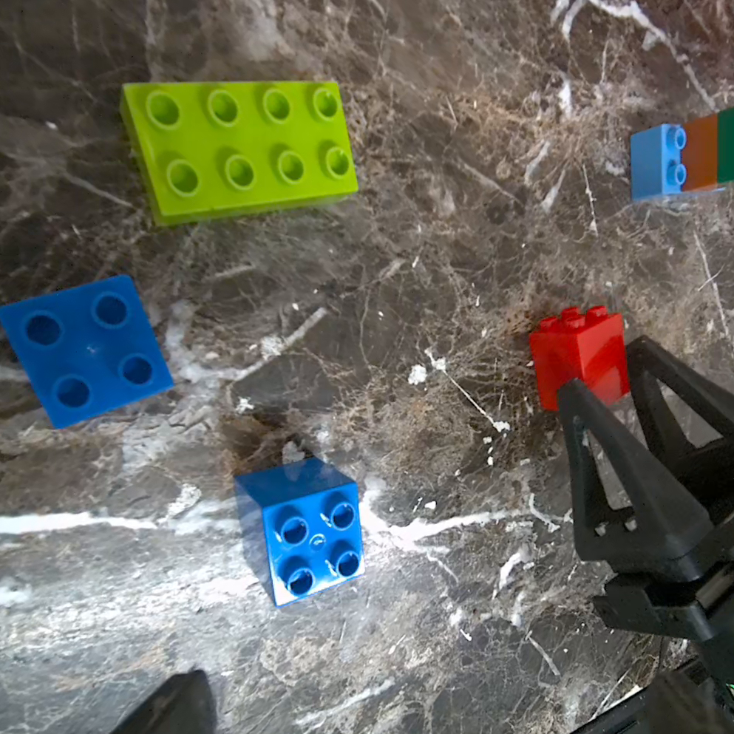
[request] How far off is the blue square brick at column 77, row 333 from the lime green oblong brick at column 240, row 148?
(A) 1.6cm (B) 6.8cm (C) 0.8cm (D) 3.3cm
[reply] B
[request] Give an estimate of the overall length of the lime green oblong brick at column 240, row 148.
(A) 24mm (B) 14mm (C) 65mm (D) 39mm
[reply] C
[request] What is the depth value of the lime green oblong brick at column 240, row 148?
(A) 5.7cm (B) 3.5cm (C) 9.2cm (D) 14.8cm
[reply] D
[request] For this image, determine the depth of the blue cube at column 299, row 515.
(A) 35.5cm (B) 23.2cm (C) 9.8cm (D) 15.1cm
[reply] D
